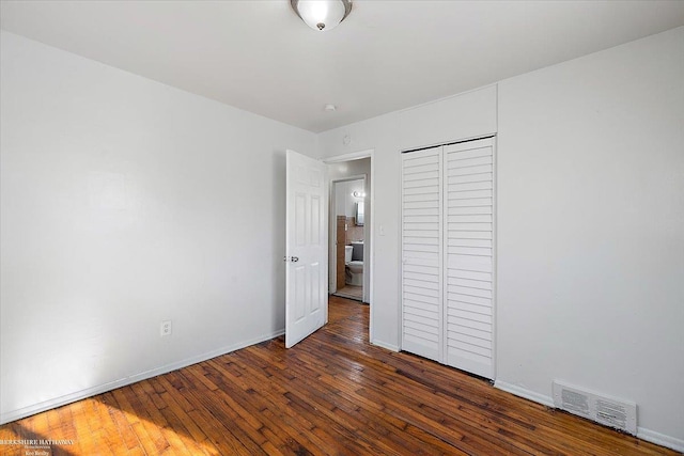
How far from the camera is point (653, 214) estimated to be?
72.0 inches

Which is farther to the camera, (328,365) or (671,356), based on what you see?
(328,365)

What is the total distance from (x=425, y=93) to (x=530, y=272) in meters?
1.72

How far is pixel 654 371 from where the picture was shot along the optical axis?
1817mm

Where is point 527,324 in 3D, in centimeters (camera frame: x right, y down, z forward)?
(140, 73, 227)

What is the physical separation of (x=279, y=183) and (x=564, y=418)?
318cm

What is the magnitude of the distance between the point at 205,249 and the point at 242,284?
540 millimetres

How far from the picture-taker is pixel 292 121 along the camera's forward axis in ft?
11.2

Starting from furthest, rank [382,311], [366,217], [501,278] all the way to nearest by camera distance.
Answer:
1. [366,217]
2. [382,311]
3. [501,278]

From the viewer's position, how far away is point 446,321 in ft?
9.02

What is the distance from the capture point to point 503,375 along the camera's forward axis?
2.38 m

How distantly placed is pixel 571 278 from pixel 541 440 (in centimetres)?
105

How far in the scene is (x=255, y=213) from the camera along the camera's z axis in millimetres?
3234

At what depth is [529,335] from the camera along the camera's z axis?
226 cm

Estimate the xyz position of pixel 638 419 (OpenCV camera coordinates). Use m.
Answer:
(1.82, 1.18, 1.85)

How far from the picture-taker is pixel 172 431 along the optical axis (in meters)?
1.83

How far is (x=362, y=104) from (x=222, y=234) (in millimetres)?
1866

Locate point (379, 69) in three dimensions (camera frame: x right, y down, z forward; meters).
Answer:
(0.29, -1.19, 2.26)

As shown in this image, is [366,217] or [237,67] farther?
[366,217]

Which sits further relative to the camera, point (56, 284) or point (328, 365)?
point (328, 365)

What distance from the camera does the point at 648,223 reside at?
1.84m

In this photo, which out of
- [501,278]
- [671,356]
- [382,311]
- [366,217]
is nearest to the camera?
[671,356]

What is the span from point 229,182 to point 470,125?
2.31m
